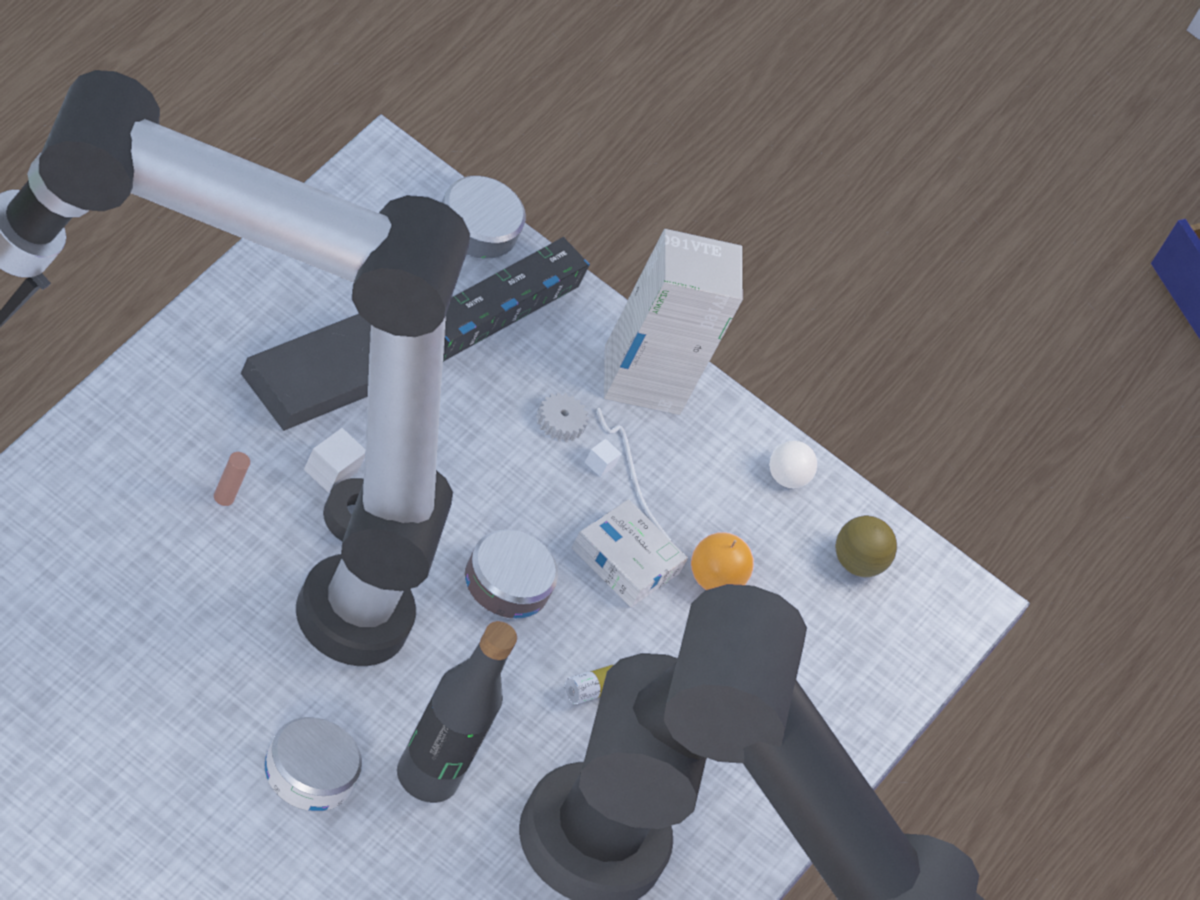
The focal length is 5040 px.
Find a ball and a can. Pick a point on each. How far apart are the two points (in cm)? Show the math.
Ball: pixel (866, 546), depth: about 490.6 cm
Can: pixel (313, 764), depth: about 456.8 cm
Gap across the image: about 55.3 cm
Depth gap = 490.6 - 456.8 = 33.8 cm
Straight-line distance = sqrt(gap across the image^2 + depth gap^2) = sqrt(55.3^2 + 33.8^2) = 64.8 cm
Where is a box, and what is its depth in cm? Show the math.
Position in the image: (673, 322)
Opposite edges: (628, 299), (717, 345)
Apparent size = sqrt((717 - 628)^2 + (345 - 299)^2) = 100 px
Real size: about 10.1 cm
Depth = focal length * real size / apparent size = 5040 * 10.1 / 100 = 509.0 cm
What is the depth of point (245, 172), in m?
4.337
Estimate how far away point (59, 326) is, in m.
5.745
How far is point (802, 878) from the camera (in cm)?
560.7
